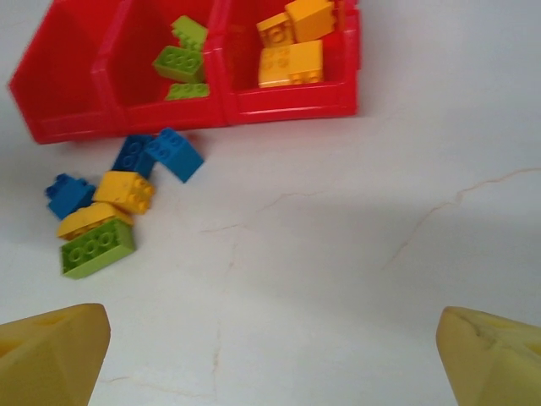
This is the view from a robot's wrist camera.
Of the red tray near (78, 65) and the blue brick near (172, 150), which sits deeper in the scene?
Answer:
the red tray
